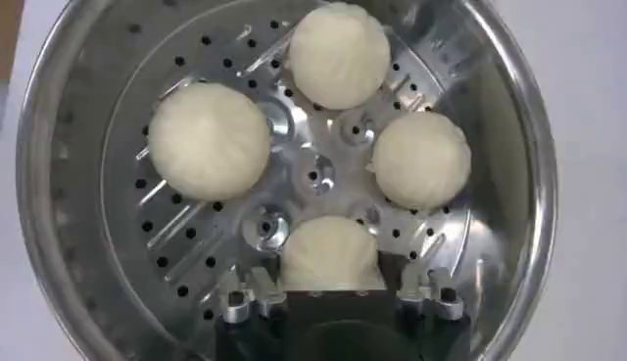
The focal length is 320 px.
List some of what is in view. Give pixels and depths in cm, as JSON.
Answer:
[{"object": "perforated floor", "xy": [186, 235], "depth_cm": 21.2}]

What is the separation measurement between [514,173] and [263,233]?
18.1 cm

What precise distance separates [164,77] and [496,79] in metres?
0.230

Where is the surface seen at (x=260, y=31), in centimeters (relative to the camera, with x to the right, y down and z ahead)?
(-4.2, -11.6, 24.1)

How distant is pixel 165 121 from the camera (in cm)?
18.1

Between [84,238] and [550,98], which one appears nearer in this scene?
[84,238]

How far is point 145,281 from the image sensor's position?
200mm

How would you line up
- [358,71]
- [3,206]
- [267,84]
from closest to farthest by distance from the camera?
[358,71]
[267,84]
[3,206]

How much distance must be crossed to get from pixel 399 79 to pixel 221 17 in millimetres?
145

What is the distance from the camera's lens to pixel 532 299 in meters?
0.194

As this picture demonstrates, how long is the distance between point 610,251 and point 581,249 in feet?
0.083

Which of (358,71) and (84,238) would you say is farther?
(358,71)

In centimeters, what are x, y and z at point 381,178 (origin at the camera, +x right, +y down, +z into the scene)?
(4.8, -0.5, 23.6)

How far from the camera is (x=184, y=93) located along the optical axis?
0.615ft

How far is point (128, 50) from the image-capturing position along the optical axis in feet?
0.643

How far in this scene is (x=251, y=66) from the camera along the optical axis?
0.776 feet

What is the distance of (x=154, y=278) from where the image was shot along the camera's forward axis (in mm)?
202

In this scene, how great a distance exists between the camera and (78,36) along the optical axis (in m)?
0.146
